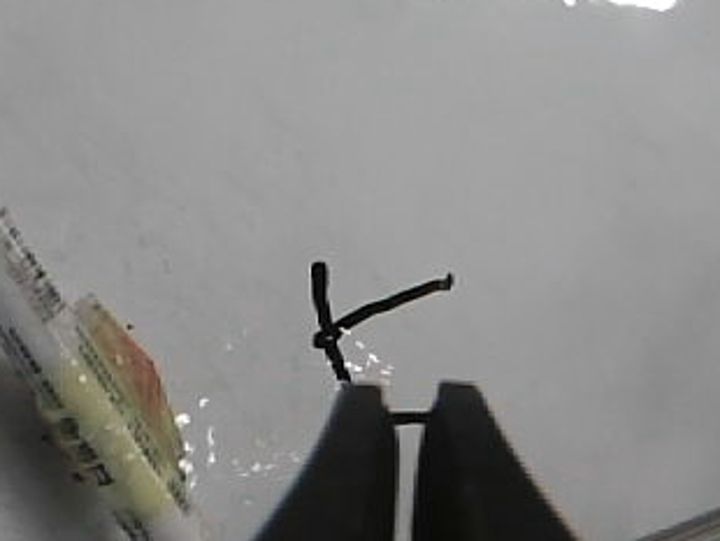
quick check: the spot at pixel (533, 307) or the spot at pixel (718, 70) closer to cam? spot at pixel (533, 307)
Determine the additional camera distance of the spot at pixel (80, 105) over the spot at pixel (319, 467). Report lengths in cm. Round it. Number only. 18
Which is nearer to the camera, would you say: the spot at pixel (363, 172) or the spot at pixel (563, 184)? spot at pixel (363, 172)
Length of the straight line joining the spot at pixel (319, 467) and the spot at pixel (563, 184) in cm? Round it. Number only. 31
